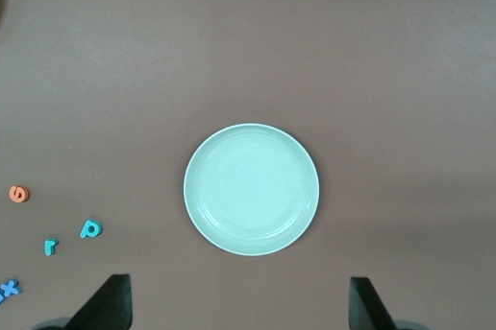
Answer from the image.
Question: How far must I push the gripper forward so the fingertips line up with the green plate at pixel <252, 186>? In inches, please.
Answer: Something like 15.6in.

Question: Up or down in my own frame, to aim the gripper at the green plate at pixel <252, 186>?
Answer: It's down.

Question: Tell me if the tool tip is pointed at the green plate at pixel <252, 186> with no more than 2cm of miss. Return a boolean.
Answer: false

